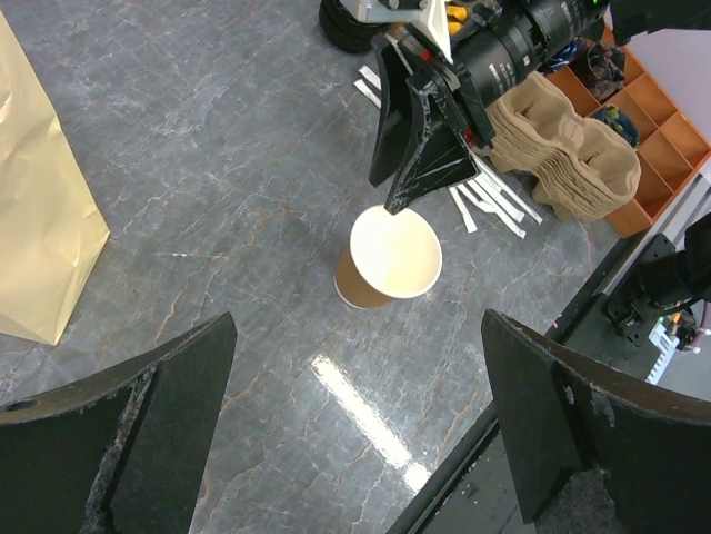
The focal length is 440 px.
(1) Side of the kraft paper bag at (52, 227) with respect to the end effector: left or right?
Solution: Left.
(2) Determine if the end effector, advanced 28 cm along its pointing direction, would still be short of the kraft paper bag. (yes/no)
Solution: No.
